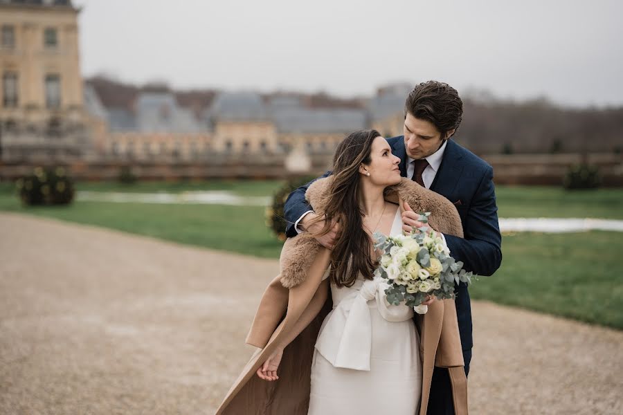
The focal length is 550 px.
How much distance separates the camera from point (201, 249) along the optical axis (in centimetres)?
1254

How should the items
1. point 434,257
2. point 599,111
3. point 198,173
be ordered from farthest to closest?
point 599,111 > point 198,173 > point 434,257

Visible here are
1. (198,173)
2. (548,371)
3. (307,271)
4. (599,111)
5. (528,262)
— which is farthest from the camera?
(599,111)

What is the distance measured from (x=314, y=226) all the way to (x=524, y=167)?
30.3m

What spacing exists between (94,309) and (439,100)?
6.51 meters

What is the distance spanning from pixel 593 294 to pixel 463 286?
607 centimetres

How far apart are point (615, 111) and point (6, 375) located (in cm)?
4199

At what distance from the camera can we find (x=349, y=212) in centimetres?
270

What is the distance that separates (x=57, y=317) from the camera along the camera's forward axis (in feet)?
23.6

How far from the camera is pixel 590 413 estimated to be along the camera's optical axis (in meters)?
4.33

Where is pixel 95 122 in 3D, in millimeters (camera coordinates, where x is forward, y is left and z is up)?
(50031, 19714, 7791)

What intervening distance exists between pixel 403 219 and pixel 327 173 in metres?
0.75

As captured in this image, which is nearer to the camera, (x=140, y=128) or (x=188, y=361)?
(x=188, y=361)

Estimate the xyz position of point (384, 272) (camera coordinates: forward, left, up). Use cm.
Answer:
(239, -32, -28)

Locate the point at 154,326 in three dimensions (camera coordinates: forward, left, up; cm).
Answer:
(686, 197, -148)

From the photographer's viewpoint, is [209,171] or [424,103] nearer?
[424,103]

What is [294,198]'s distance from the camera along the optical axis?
3.08 metres

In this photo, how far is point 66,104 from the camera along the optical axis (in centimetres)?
3634

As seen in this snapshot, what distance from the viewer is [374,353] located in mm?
2693

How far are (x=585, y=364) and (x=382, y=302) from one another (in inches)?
152

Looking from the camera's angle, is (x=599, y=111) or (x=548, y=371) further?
(x=599, y=111)

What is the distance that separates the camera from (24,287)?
888cm

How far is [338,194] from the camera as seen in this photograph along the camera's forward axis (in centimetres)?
275
